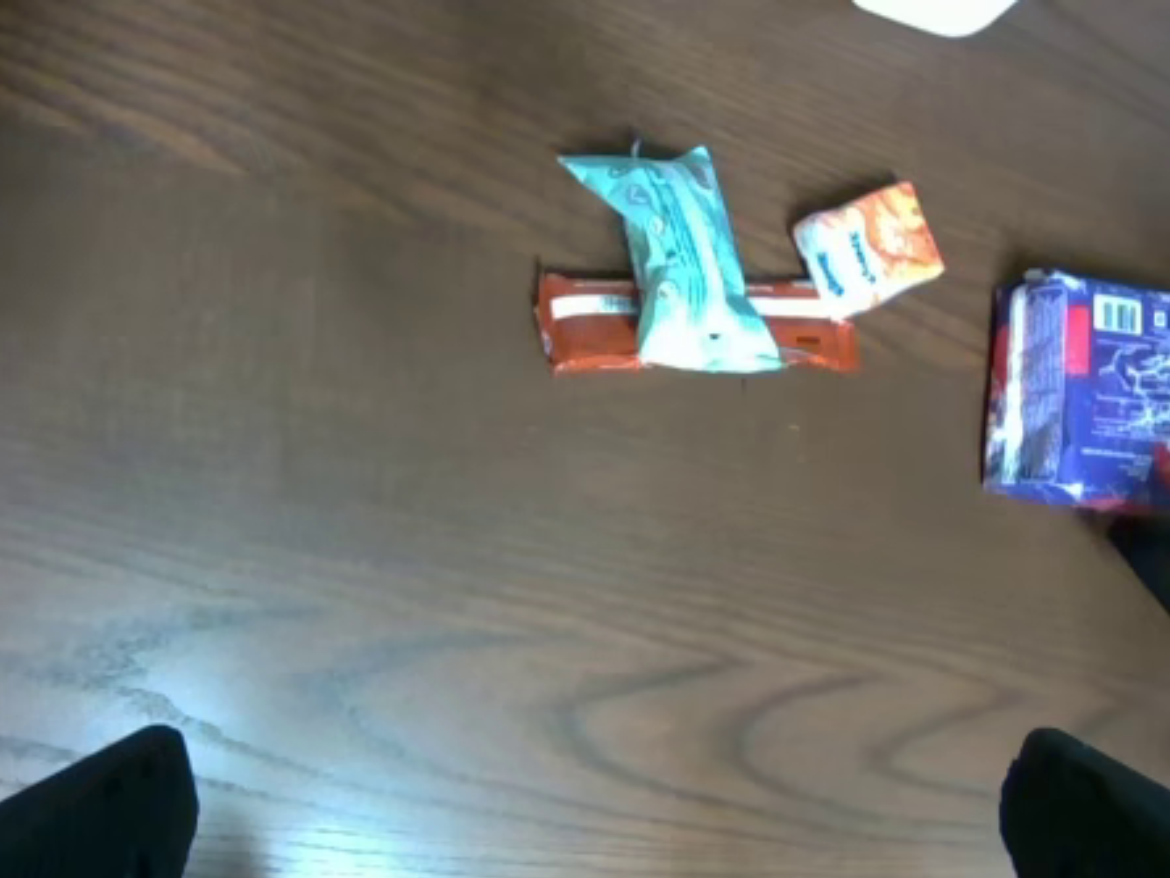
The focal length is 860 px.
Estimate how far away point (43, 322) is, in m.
0.348
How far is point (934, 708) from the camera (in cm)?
49.6
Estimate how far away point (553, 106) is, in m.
0.415
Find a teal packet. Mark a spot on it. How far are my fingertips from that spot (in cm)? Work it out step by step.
Where the fingertips would meet: pixel (584, 776), depth: about 9.5 cm
Teal packet: pixel (705, 332), depth: about 37.8 cm
Ahead = object depth - fingertip depth = 37.8 - 9.5 = 28.3 cm
Right of the fingertips: about 5.1 cm
Down from the fingertips: about -9.6 cm
Total distance = sqrt(ahead^2 + right^2 + down^2) = sqrt(28.3^2 + 5.1^2 + (-9.6)^2) = 30.3 cm
